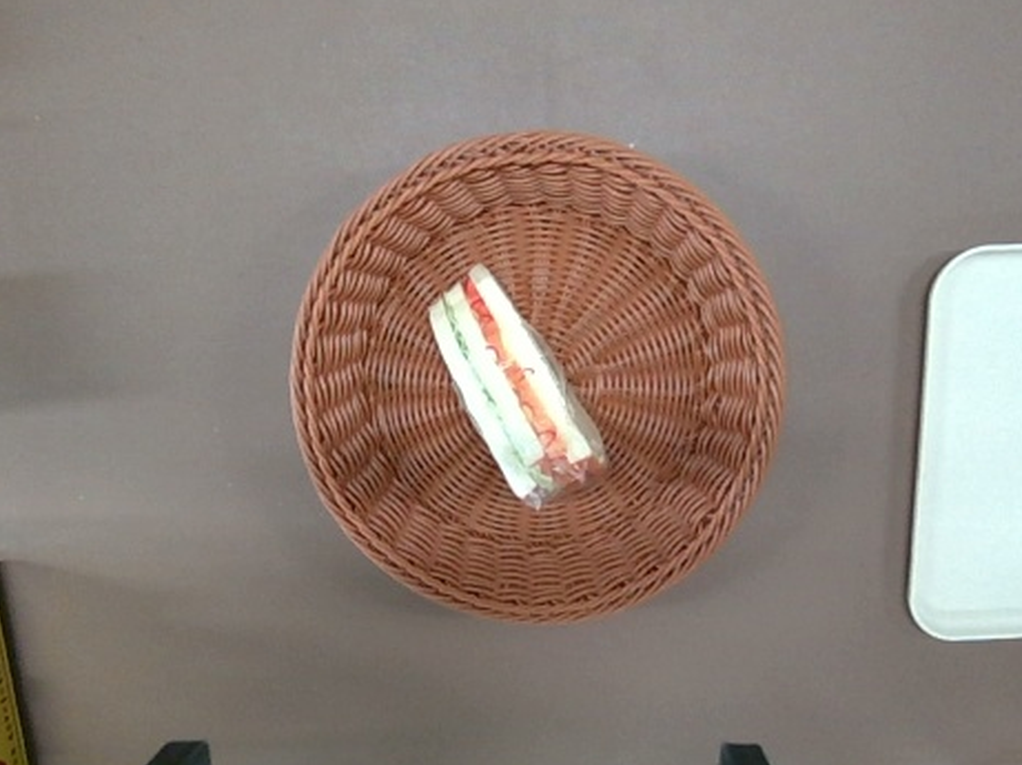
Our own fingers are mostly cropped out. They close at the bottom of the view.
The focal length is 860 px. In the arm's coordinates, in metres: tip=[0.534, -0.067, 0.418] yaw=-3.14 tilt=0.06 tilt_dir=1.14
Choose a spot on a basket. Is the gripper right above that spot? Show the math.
Basket: at (610, 253)
Where the gripper would land: (523, 457)
Offset right in the picture ≈ 0.052 m
Offset up in the picture ≈ 0.107 m
Picture right, in the arm's axes = (cos(yaw), sin(yaw)) = (cos(-3.14), sin(-3.14)) = (-1.000, -0.002)
Picture up, in the arm's axes = (-sin(yaw), cos(yaw)) = (0.002, -1.000)
Move = offset right × picture right + offset up × picture up = 0.052 × (-1.000, -0.002) + 0.107 × (0.002, -1.000) = (-0.052, -0.107) m
Goal = tip + move = (0.534, -0.067) + (-0.052, -0.107) = (0.482, -0.174) m
Distance to move = √((-0.052)² + (-0.107)²) = 0.119 m
Lined up (within 0.02 m)? 0.119 ≥ 0.02, so no
